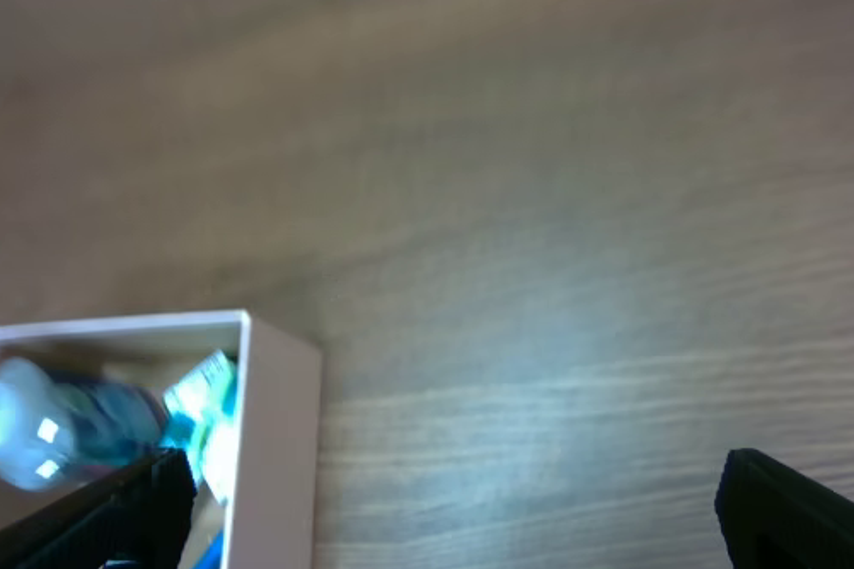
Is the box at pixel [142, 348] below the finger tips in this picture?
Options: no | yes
no
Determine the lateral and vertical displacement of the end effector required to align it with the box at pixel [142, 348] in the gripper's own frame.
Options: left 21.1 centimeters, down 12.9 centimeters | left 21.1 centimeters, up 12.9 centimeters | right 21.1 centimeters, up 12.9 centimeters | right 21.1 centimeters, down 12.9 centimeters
left 21.1 centimeters, down 12.9 centimeters
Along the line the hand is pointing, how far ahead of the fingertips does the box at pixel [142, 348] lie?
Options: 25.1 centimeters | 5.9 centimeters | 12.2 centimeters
25.1 centimeters
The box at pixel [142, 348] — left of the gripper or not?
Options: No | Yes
Yes
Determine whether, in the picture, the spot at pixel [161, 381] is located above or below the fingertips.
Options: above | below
above
